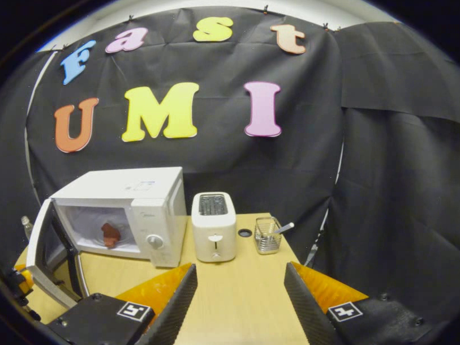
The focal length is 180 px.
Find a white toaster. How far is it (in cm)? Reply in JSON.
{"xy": [213, 226], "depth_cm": 47.5}
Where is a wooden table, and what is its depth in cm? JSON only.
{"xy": [233, 311], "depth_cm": 36.1}
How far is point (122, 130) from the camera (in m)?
0.680
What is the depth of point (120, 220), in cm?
59.2
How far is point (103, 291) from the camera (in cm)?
34.1
